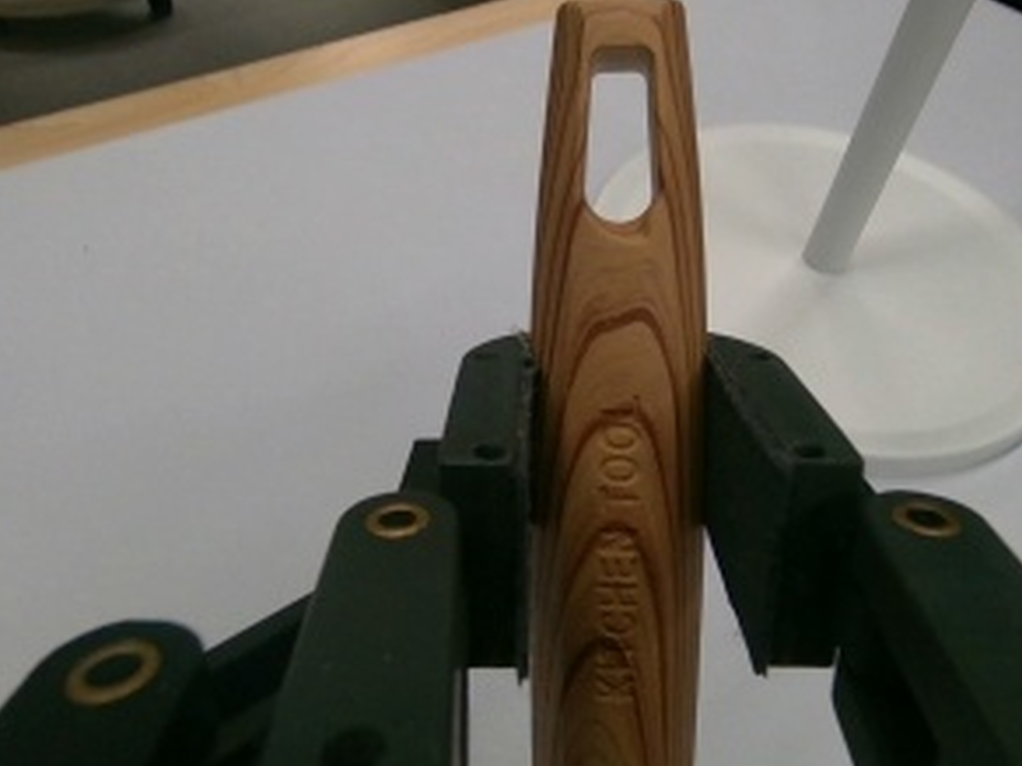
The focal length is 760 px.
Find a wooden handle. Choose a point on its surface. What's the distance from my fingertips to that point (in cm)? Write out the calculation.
Where the fingertips would meet: pixel (600, 407), depth ≈ 11.4 cm
Wooden handle: pixel (617, 372), depth ≈ 9.5 cm
Ahead = object depth − fingertip depth = 9.5 − 11.4 = -1.9 cm
Right of the fingertips ≈ 0.1 cm
Down from the fingertips ≈ -0.6 cm
Straight-line distance = √(ahead² + right² + down²) = √((-1.9)² + 0.1² + (-0.6)²) = 2.0 cm
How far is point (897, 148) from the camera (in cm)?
29.1
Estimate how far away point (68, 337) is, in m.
0.293
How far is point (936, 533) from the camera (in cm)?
7.0
